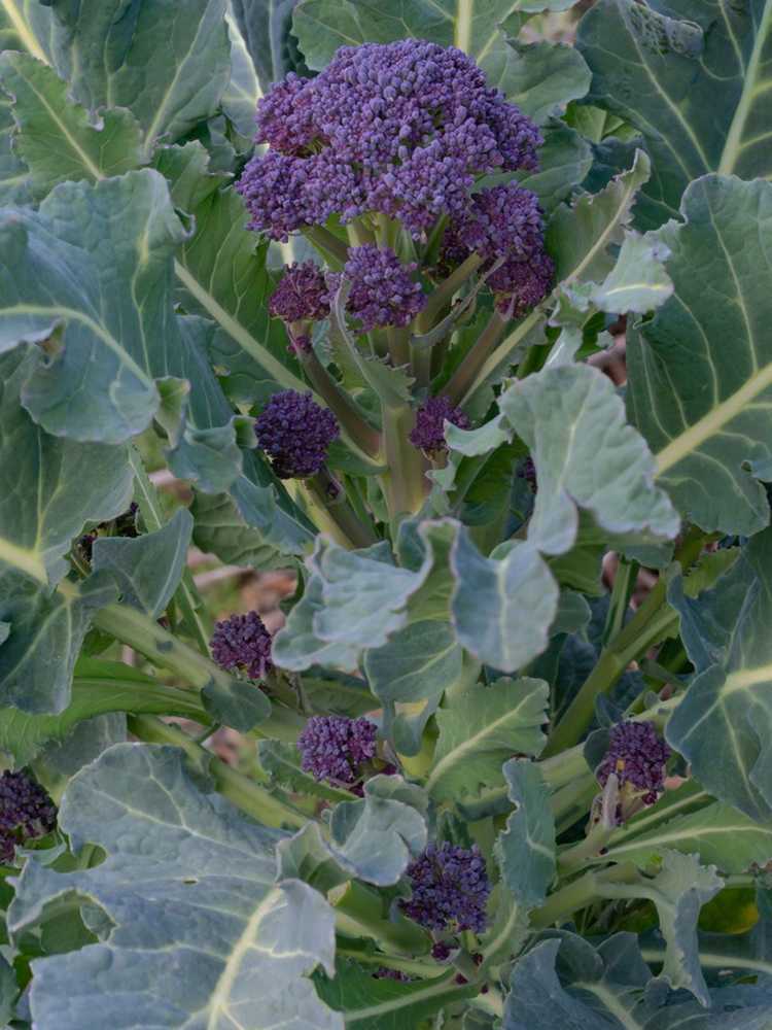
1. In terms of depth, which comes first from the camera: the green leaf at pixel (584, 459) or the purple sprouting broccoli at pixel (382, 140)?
The green leaf is closer to the camera.
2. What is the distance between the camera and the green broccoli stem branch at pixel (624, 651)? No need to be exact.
Approximately 88 cm.
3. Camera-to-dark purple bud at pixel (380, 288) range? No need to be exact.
Somewhere near 73 cm.
